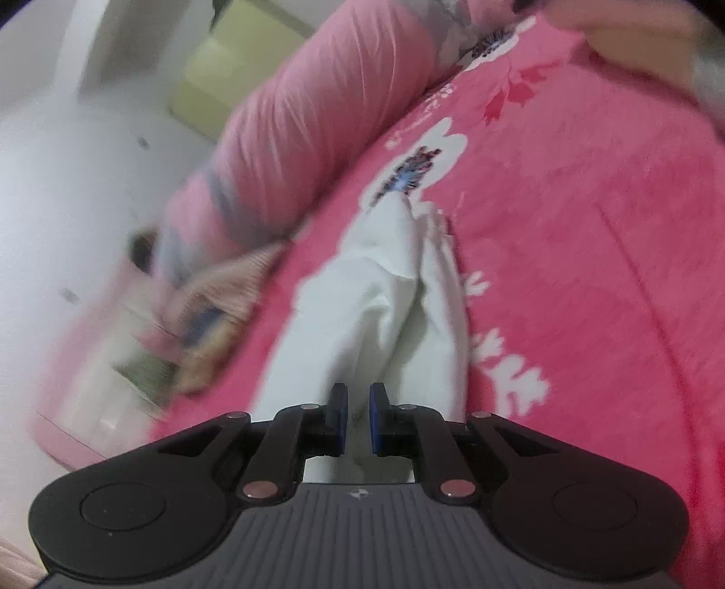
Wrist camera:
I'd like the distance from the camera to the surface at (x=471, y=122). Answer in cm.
approximately 37.0 cm
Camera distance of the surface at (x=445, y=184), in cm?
approximately 33.5 cm
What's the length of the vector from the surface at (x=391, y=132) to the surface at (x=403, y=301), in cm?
approximately 56.2 cm
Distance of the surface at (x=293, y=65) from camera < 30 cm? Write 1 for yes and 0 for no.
0
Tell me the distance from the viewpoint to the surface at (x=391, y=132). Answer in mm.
approximately 609 mm
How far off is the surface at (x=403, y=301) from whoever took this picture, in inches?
approximately 6.9 in
